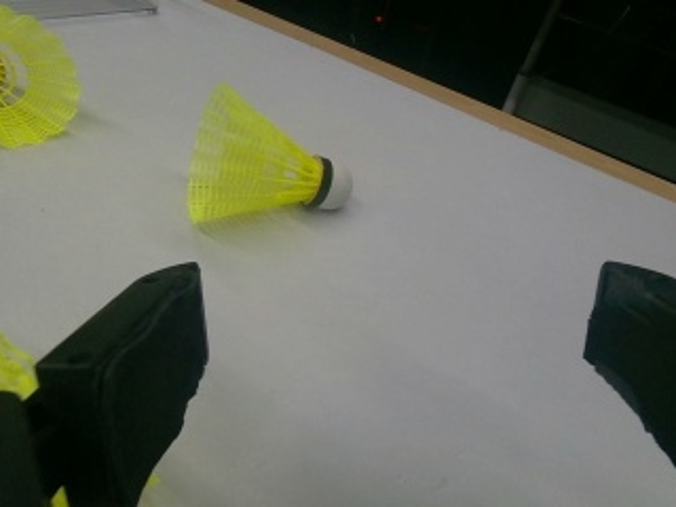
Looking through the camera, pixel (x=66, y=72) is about 25.0 cm away.
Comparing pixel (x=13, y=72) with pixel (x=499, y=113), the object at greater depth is pixel (x=499, y=113).
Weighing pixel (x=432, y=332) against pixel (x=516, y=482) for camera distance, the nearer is pixel (x=516, y=482).
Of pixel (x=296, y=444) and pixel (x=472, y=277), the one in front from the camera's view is pixel (x=296, y=444).
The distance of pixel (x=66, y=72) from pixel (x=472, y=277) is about 24.1 cm.
